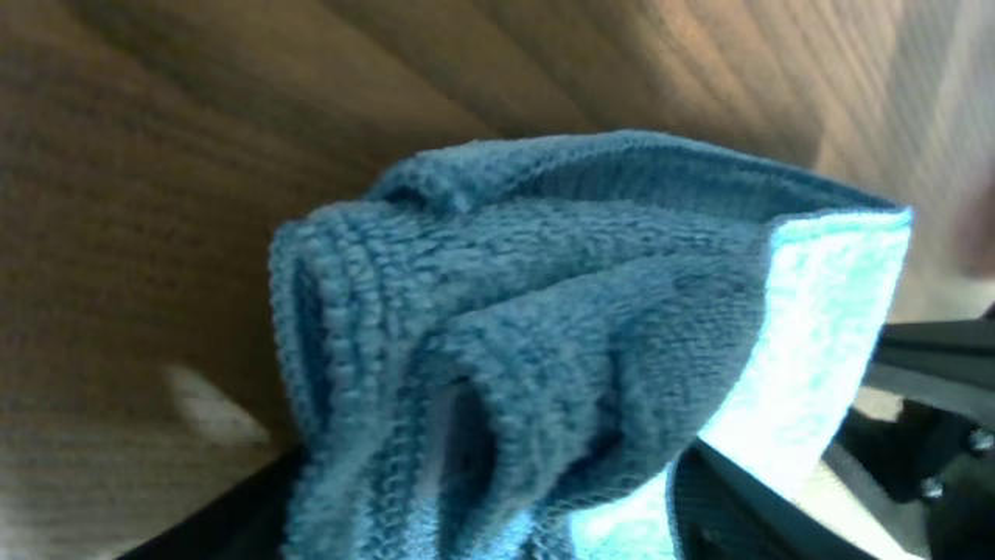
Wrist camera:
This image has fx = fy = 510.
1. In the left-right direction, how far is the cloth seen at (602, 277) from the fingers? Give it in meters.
right by 0.017
